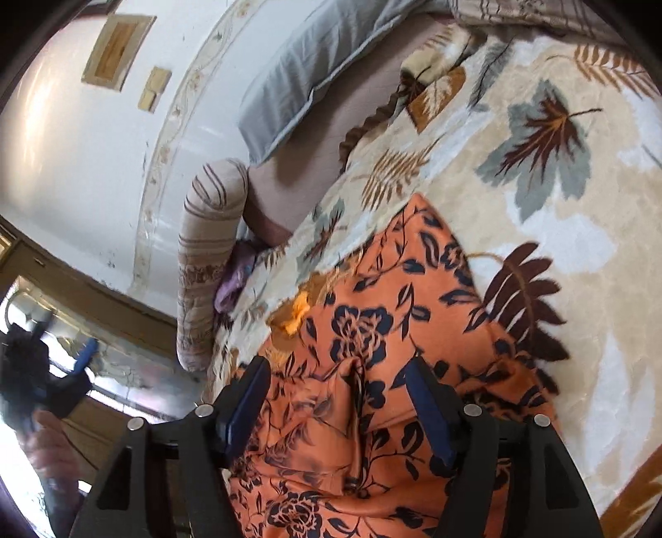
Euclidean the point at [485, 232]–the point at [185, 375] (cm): 133.9
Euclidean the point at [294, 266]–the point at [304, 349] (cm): 25.6
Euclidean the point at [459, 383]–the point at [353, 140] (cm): 46.1
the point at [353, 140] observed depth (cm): 43.1
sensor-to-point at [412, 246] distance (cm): 22.2
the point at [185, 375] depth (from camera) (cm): 107.2
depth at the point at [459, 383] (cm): 13.1
